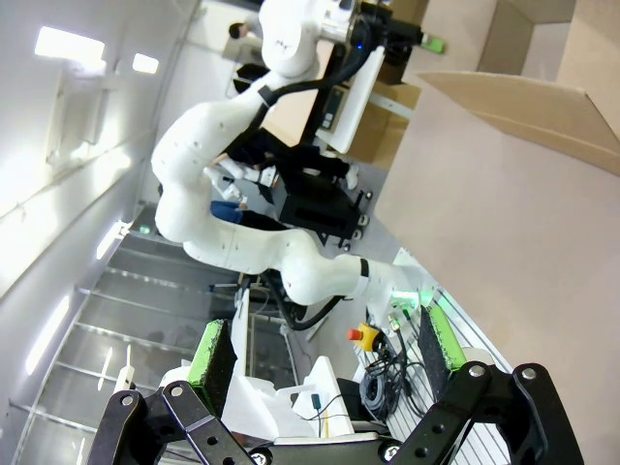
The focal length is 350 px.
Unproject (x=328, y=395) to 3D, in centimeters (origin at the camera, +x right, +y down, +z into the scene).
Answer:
(5.7, 49.1, 103.5)

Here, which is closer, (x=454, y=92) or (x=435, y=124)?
(x=454, y=92)

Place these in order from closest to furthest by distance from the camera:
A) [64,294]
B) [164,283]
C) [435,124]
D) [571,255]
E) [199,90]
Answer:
[571,255] < [435,124] < [64,294] < [164,283] < [199,90]

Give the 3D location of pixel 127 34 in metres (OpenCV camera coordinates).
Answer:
(-1.753, -1.965, 2.634)

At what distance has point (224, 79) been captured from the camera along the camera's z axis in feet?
16.849

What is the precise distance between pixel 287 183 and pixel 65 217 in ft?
6.544

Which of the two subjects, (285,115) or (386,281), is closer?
(386,281)

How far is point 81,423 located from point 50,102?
8.061ft

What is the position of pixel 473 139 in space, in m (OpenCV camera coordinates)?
(0.342, -0.210, 0.667)

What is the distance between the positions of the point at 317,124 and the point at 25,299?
8.153 ft

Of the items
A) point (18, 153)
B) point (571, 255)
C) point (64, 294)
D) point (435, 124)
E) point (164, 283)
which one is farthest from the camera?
point (164, 283)

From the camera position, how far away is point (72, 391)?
2.341m

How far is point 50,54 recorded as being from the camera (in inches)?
60.29

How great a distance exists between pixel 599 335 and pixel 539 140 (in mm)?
314

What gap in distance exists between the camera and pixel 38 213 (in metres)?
2.027

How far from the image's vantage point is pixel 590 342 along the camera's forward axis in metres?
0.342

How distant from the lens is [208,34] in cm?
478.2

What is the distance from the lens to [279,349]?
3.615 metres

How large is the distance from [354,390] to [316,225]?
5.994 feet

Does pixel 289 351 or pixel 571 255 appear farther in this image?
pixel 289 351

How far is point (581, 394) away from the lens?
1.077 feet

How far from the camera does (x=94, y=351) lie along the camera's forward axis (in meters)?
2.817

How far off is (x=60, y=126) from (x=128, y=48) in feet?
4.366
